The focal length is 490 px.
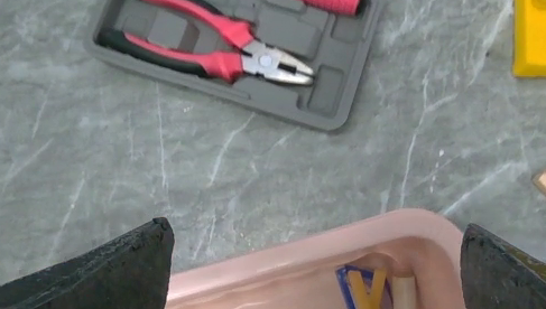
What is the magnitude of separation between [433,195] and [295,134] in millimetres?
115

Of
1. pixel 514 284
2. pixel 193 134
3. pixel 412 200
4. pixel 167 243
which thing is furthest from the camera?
pixel 193 134

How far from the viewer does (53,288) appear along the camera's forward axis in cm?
9.6

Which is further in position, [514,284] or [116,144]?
[116,144]

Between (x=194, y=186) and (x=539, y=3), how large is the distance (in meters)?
0.299

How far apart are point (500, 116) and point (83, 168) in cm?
32.2

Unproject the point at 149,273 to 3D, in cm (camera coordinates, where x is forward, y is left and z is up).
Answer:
(13.4, 3.3, -3.2)

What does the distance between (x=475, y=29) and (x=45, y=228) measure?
0.364 m

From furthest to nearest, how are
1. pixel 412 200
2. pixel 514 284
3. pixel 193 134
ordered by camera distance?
pixel 193 134, pixel 412 200, pixel 514 284

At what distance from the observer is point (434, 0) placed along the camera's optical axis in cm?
38.4

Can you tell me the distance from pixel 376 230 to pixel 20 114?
0.305 metres

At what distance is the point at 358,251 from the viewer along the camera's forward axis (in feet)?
0.701

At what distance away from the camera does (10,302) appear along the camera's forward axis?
89 millimetres

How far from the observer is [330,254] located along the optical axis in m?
0.212

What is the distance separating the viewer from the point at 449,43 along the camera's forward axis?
1.234 ft

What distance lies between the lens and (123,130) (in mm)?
385

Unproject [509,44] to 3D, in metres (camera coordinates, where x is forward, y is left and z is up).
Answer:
(0.372, -0.191, 0.089)

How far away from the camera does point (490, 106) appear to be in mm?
364

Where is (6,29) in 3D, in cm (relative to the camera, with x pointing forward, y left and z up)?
(40.9, 20.5, 9.7)

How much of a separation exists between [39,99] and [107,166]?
75 mm

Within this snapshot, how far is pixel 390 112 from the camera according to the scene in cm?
37.0

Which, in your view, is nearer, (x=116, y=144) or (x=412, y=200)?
(x=412, y=200)

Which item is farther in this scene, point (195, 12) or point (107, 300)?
point (195, 12)
